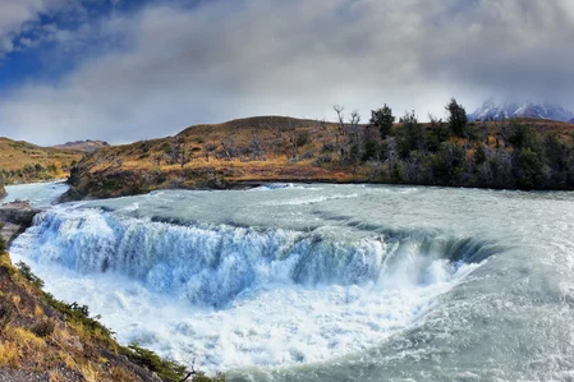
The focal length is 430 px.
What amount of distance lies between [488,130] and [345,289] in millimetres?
60923

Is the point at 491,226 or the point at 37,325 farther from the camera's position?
the point at 491,226

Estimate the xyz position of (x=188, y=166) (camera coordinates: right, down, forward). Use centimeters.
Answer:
(-1361, -335, 5941)

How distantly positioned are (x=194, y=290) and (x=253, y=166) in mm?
40578

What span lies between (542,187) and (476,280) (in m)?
32.5

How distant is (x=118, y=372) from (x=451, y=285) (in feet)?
44.4

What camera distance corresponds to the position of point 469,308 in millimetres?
15555

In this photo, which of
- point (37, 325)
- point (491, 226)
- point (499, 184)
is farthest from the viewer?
point (499, 184)

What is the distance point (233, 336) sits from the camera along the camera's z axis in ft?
52.7

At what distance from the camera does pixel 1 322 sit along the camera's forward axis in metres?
9.22

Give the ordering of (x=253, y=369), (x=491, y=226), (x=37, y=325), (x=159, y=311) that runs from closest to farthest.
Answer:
(x=37, y=325)
(x=253, y=369)
(x=159, y=311)
(x=491, y=226)

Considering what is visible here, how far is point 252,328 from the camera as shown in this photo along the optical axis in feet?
54.2

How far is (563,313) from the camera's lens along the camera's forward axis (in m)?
14.6

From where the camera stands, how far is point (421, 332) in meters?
14.7

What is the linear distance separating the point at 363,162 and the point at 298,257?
43.1 meters

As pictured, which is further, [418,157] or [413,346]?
[418,157]

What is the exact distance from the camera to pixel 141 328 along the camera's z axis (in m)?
18.0

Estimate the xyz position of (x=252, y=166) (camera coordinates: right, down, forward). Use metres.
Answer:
(-4.92, -3.44, 61.26)

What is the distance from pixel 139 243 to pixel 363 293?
47.4ft

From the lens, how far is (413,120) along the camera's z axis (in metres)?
67.3

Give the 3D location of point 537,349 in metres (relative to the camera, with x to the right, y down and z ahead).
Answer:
(7.31, 4.63, 12.92)

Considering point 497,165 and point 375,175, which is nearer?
point 497,165

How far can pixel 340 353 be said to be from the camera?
14.3m
